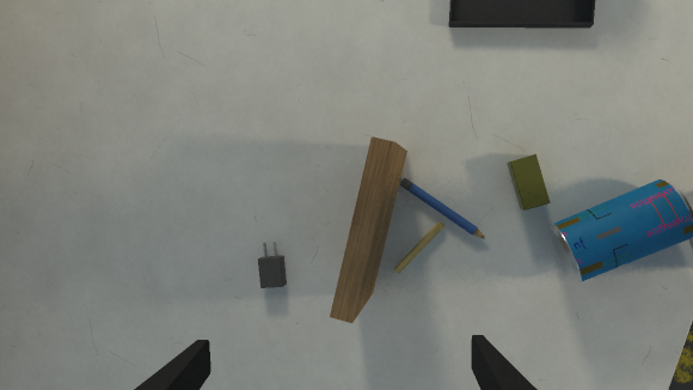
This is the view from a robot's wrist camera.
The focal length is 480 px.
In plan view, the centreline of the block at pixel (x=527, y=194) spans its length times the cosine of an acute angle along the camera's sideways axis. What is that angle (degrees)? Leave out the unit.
73

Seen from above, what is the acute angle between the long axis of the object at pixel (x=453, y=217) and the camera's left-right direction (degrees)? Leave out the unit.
34

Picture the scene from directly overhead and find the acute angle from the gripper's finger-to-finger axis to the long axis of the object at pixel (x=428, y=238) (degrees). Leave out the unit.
46

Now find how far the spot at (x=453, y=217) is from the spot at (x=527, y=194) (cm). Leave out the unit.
8

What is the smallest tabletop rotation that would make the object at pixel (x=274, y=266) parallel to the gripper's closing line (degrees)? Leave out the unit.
85

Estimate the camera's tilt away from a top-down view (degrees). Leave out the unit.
12

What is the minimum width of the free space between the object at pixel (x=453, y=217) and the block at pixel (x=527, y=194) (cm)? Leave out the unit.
5

